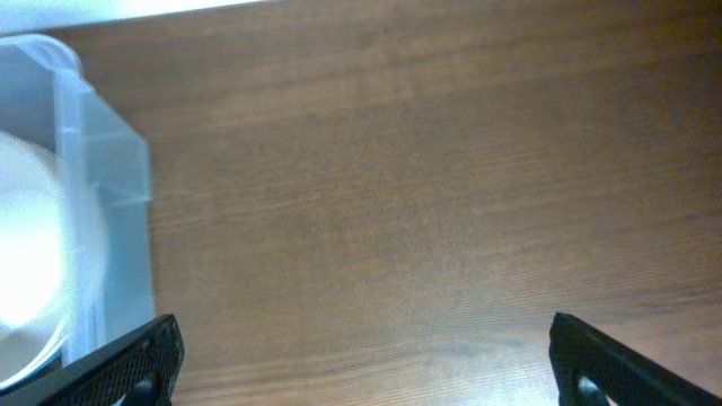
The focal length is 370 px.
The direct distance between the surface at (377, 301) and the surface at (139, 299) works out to 22 centimeters.
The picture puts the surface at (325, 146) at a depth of 39 centimeters.
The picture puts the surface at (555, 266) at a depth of 37 centimeters.
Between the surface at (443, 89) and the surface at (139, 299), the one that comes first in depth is the surface at (139, 299).
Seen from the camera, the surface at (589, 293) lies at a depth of 37 centimeters.
